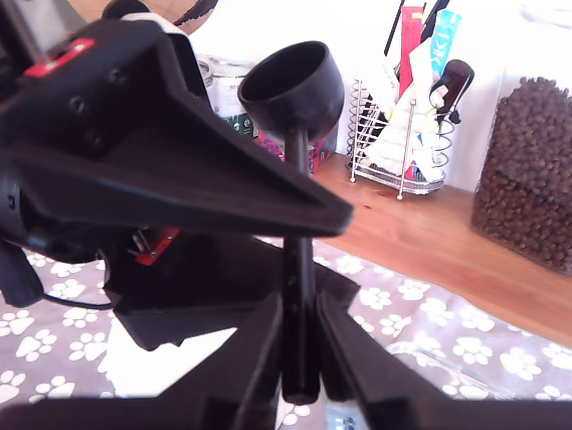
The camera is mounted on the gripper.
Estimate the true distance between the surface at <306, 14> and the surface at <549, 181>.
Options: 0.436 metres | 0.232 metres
0.436 metres
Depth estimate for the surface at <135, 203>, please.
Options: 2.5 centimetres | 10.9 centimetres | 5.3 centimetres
10.9 centimetres
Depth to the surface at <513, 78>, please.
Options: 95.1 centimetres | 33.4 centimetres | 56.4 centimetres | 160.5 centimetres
56.4 centimetres
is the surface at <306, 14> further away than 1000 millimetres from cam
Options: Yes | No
No
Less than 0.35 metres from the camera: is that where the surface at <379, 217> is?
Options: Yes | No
No
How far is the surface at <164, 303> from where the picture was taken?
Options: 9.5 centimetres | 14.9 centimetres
14.9 centimetres
